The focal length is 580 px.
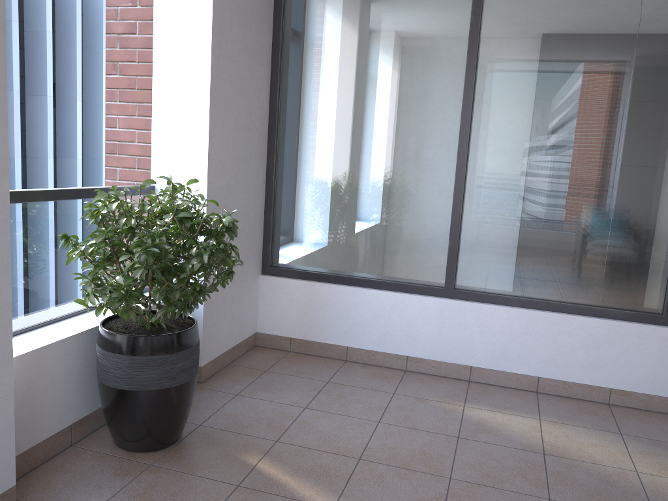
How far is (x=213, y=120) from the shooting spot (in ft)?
10.2

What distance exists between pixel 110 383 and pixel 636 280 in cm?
284

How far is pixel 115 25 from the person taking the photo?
3163 millimetres

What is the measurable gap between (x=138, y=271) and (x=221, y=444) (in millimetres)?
919

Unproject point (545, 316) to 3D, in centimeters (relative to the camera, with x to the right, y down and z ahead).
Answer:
(125, 39, 343)

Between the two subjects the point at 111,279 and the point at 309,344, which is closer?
the point at 111,279

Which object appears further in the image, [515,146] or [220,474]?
[515,146]

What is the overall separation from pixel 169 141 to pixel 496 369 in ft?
7.69

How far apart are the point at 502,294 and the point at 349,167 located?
125 cm

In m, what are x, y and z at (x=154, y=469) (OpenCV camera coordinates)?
(-0.74, 0.90, 2.39)

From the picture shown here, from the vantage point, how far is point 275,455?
2561 mm

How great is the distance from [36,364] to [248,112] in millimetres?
1894

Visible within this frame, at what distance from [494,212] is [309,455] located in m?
1.82

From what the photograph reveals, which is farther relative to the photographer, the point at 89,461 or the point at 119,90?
the point at 119,90

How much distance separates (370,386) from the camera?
3423mm

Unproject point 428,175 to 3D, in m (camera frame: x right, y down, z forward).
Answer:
(0.59, -0.46, 3.58)

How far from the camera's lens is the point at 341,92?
3.67 m

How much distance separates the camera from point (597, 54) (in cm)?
322

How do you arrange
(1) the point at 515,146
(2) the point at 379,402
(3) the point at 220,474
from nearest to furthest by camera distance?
1. (3) the point at 220,474
2. (2) the point at 379,402
3. (1) the point at 515,146

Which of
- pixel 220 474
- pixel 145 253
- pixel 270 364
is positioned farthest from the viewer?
pixel 270 364

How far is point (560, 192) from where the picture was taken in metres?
3.37

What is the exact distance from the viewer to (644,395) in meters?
3.33

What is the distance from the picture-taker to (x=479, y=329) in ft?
11.6
